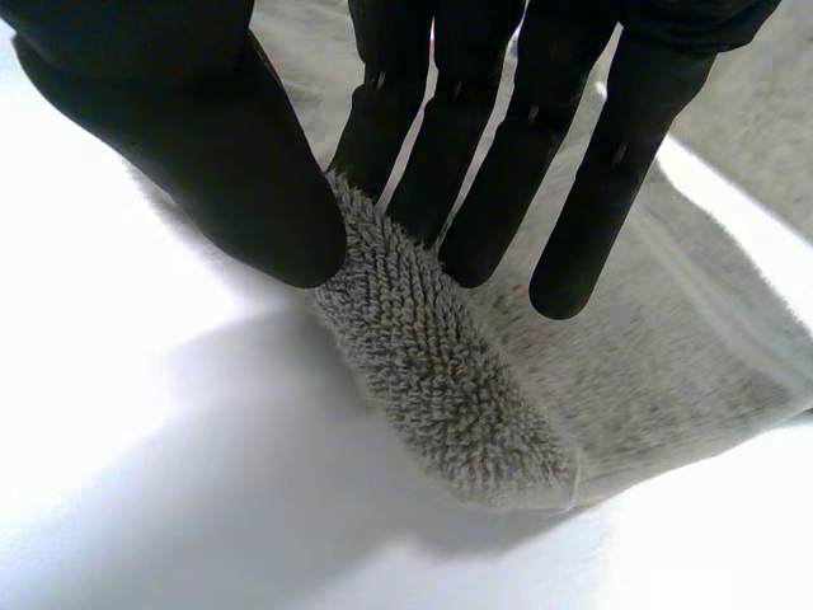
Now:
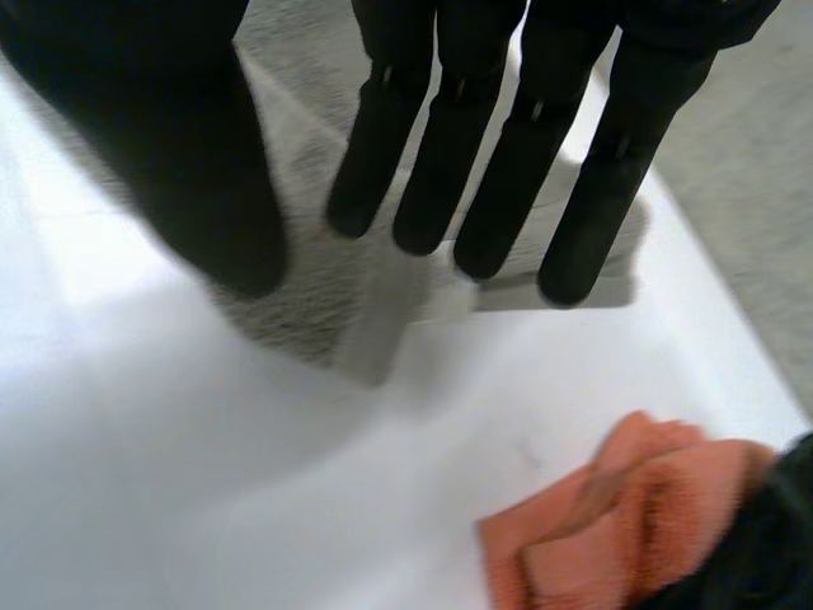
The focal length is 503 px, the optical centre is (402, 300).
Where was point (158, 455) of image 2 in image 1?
out of view
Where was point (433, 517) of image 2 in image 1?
out of view
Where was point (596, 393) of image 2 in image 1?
out of view
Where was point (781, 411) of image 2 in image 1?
out of view
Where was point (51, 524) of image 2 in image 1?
out of view
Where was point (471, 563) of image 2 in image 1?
out of view
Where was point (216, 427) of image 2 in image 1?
out of view
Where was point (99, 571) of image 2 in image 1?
out of view
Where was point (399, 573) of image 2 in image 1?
out of view
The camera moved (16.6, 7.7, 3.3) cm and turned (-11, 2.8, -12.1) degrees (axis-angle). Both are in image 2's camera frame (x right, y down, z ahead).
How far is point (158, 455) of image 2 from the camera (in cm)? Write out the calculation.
Match in image 1: out of view, so can't triangulate
Estimated depth ≈ 14.7 cm
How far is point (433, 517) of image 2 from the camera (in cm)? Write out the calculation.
Match in image 1: out of view, so can't triangulate
Estimated depth ≈ 19.1 cm
